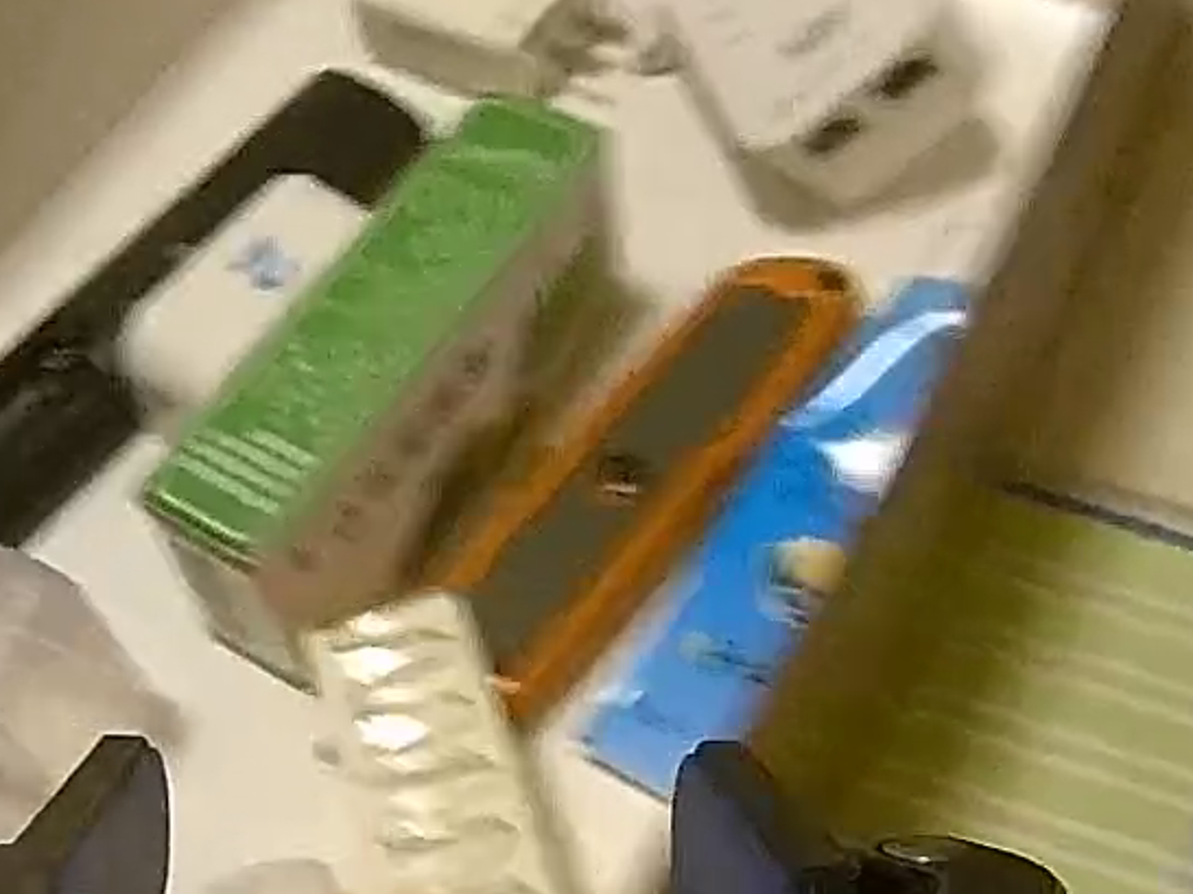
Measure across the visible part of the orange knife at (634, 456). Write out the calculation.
Real span ~ 3.3 cm
Endpoints: (585, 415), (706, 516)
Span in pixels = sqrt((706 - 585)**2 + (516 - 415)**2) = 158 px
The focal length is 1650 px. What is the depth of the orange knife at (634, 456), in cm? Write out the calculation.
Distance = focal length * real span / span in pixels = 1650 * 3.3 / 158 = 34.5 cm
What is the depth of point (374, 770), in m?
0.271
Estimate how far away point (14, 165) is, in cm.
40.0
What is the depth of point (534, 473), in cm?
32.6
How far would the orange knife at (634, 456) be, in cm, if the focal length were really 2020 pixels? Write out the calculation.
Distance = focal length * real span / span in pixels = 2020 * 3.3 / 158 = 42.2 cm
